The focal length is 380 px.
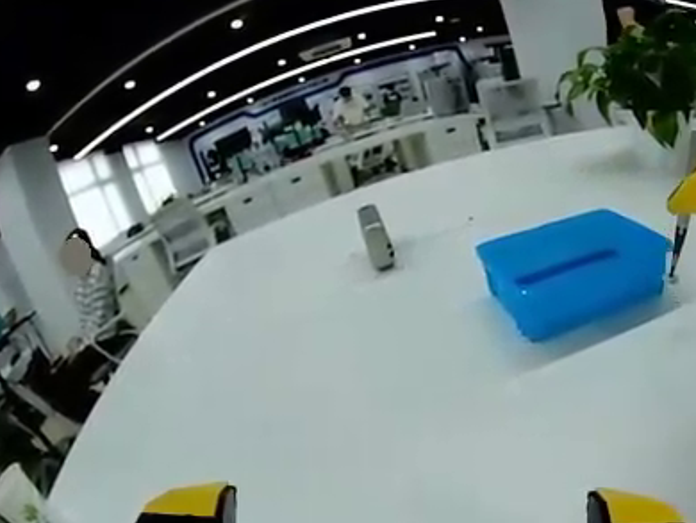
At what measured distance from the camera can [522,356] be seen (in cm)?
27.7

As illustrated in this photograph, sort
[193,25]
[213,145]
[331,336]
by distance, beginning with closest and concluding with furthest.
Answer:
[331,336] < [193,25] < [213,145]

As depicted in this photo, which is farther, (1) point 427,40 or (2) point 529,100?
(1) point 427,40

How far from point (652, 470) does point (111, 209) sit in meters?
6.288

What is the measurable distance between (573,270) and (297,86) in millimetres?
5531

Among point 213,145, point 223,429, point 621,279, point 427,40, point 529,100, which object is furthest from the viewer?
point 213,145

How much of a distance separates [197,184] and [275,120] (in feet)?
5.401

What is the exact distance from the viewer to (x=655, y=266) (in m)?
0.257

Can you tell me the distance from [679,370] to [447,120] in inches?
107.67

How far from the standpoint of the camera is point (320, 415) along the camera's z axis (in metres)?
0.305

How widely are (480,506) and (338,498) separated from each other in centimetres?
9.8

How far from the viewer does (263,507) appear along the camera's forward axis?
232mm

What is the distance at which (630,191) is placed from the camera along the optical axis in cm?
49.4

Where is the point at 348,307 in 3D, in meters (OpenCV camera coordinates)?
(0.001, 0.057, 0.465)

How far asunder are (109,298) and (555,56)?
12.507ft

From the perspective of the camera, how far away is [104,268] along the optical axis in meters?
1.849

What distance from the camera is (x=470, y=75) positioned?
478.3 centimetres

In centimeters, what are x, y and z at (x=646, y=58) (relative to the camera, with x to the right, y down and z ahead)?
(49.2, -39.1, 43.7)

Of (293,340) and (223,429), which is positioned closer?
(223,429)

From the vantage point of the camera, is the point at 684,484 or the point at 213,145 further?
the point at 213,145

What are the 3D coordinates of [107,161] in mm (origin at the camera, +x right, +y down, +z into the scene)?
(-3944, -1713, 5080)

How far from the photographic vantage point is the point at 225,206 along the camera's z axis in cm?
278.0

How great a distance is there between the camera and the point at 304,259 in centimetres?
70.1
